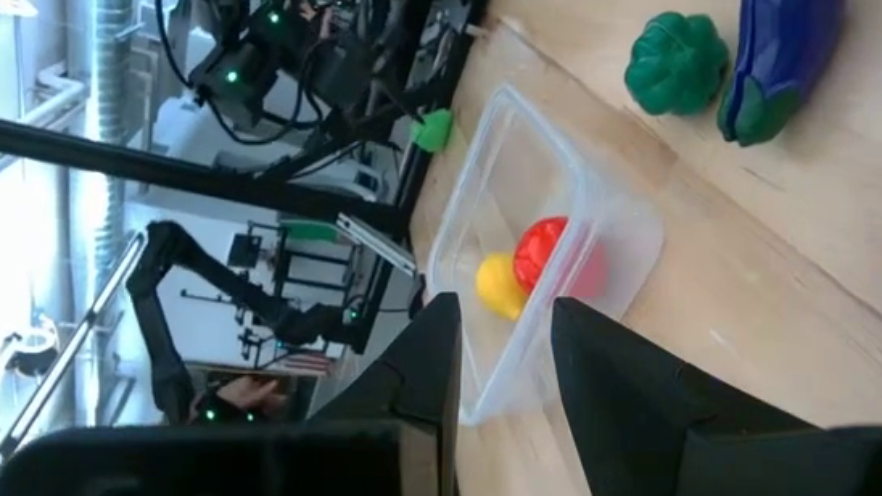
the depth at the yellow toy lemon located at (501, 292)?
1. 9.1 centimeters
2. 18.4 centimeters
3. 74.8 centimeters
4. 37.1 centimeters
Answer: 4
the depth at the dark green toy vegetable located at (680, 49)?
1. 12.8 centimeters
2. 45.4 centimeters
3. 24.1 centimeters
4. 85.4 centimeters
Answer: 3
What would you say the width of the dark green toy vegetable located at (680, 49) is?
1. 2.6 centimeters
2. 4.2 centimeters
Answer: 2
